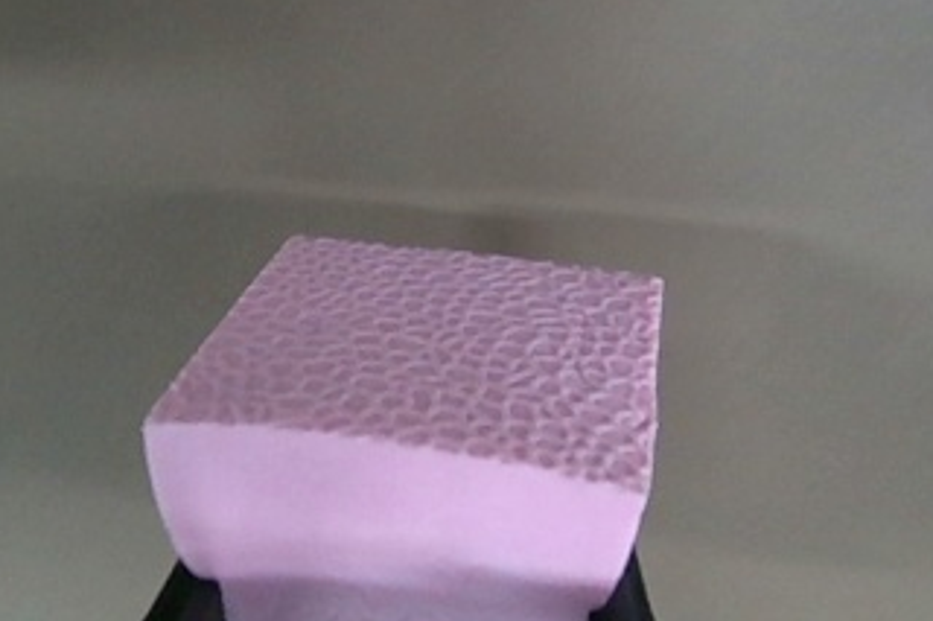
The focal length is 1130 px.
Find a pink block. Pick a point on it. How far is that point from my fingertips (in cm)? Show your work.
Where the fingertips would meet: pixel (411, 573), depth ≈ 16.4 cm
Pink block: pixel (403, 447), depth ≈ 12.2 cm
Forward = object depth − fingertip depth = 12.2 − 16.4 = -4.2 cm
Right of the fingertips ≈ 0.2 cm
Down from the fingertips ≈ -2.9 cm
Straight-line distance = √(forward² + right² + down²) = √((-4.2)² + 0.2² + (-2.9)²) = 5.1 cm
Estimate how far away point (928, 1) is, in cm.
20.6
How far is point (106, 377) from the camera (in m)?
0.25
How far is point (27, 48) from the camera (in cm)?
23.0
